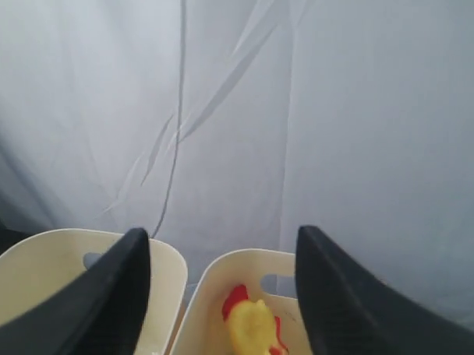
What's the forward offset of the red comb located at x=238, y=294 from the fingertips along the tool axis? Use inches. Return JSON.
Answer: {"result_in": 9}
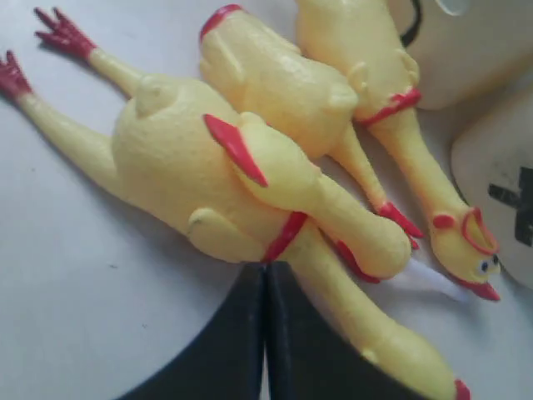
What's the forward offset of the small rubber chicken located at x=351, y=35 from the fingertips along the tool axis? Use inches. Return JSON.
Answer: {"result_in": 9}
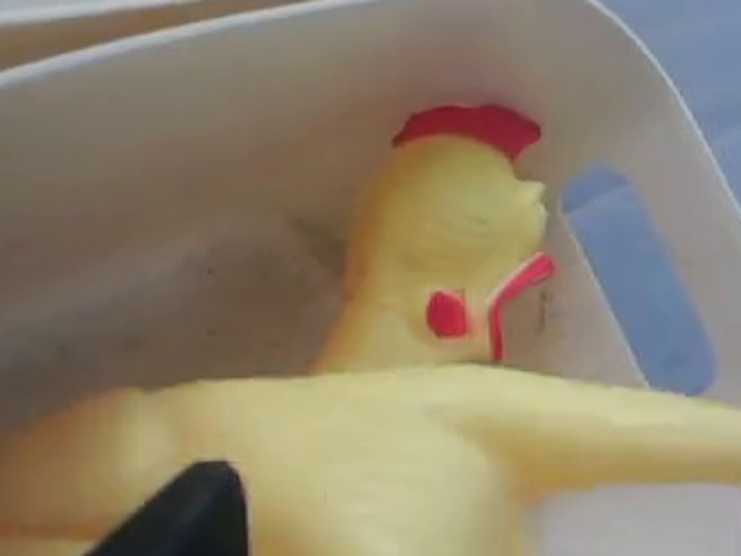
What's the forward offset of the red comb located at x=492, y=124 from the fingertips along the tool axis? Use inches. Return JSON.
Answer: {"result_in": 9}
